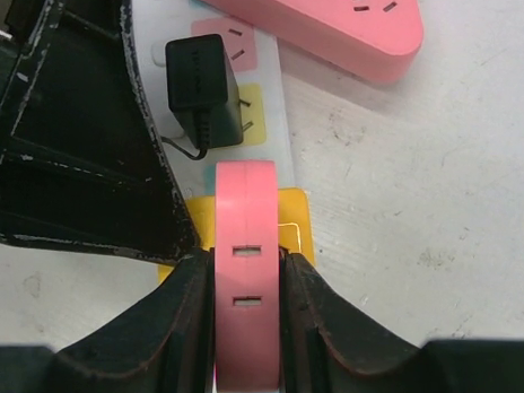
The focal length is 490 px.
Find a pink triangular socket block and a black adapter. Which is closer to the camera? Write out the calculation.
Pink triangular socket block: at (334, 5), depth ≈ 24.1 cm
Black adapter: at (201, 81), depth ≈ 20.8 cm
Comparison: 20.8 < 24.1
Closer: black adapter
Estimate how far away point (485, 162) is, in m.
0.28
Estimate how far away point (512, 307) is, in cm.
25.7
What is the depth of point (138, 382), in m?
0.05
